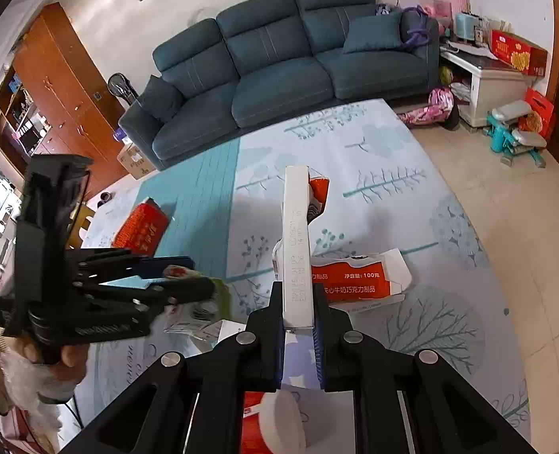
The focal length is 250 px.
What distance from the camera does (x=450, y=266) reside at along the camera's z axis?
16.8 centimetres

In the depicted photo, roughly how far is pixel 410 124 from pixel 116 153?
2529 mm

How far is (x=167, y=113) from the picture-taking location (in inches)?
57.99

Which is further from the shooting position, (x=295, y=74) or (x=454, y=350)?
(x=295, y=74)

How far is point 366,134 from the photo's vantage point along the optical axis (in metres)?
0.295

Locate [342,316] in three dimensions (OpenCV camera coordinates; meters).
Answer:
(0.025, 0.036, 0.092)

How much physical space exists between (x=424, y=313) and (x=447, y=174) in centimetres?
113.7

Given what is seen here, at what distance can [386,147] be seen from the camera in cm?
27.0

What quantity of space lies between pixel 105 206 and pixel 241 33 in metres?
1.662

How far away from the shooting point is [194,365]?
0.067 metres

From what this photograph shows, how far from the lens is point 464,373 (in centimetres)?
11.6

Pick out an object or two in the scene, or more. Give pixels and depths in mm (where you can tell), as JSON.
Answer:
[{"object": "flattened white chocolate carton", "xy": [296, 237], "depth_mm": 121}, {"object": "side table", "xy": [493, 82]}, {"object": "blue sofa", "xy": [278, 74], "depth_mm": 1316}, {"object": "white lid", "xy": [278, 428], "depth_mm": 107}]

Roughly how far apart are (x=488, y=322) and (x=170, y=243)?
0.357 m

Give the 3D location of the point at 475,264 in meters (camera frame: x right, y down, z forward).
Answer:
(0.167, 0.032, 0.158)

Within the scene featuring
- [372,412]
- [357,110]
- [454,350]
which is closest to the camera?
[372,412]

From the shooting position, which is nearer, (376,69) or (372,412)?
(372,412)

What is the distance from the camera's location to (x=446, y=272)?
0.545ft

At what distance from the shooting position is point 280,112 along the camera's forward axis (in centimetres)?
127.6
